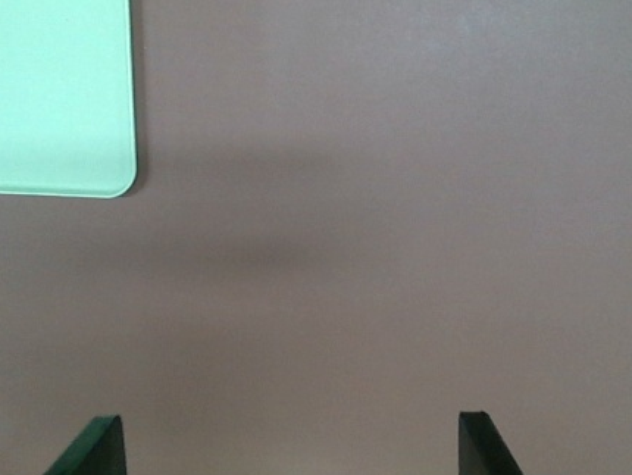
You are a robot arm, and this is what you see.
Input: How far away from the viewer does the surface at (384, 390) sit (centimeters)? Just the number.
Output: 67.7
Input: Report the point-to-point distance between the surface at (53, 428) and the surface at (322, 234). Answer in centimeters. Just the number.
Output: 42.7
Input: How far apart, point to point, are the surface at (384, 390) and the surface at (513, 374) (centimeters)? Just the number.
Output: 15.1
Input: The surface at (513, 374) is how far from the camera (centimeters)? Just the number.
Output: 65.9
